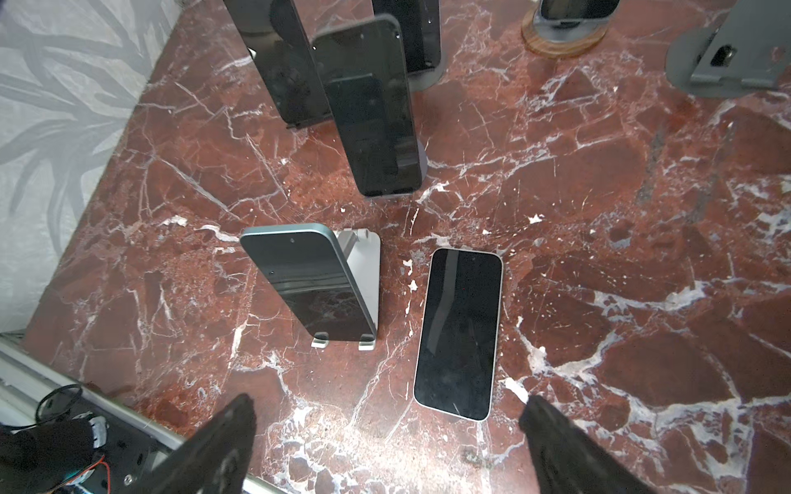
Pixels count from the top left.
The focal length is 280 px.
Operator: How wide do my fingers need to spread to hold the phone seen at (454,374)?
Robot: 71 millimeters
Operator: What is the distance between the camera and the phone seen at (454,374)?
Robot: 264 millimeters
